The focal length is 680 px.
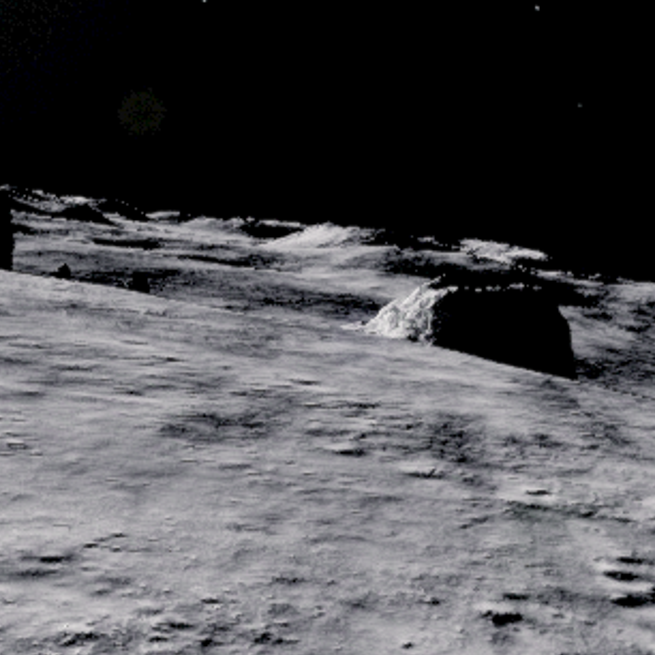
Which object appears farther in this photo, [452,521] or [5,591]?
[452,521]

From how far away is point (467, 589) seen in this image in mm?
12745

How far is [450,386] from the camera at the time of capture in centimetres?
3266

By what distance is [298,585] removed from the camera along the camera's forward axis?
1152 centimetres

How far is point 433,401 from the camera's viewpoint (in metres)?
28.8

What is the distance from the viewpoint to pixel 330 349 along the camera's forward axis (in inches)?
1456

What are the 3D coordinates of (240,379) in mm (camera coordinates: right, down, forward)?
(-3441, 1838, 26359)

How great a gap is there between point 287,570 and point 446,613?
97.5 inches

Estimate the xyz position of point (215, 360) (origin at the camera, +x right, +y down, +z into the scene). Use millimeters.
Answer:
(-4894, 1263, 29080)

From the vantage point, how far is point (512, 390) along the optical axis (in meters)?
34.3

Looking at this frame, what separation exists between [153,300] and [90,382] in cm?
2321

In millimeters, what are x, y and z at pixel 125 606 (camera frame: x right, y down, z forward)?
(-2821, 3703, 9770)

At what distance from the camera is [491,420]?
27203mm

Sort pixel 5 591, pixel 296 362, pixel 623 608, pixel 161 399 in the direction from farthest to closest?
1. pixel 296 362
2. pixel 161 399
3. pixel 623 608
4. pixel 5 591

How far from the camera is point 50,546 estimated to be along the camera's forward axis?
10.9 meters

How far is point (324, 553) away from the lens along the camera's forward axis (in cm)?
1293

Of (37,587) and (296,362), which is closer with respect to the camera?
(37,587)

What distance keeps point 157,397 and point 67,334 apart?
30.5ft

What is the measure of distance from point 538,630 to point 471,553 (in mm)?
2623

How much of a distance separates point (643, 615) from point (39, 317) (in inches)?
1048

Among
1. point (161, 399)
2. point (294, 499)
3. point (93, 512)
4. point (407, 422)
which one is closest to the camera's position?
point (93, 512)

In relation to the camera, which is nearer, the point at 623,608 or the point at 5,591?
the point at 5,591

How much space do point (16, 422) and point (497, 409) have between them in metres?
19.1
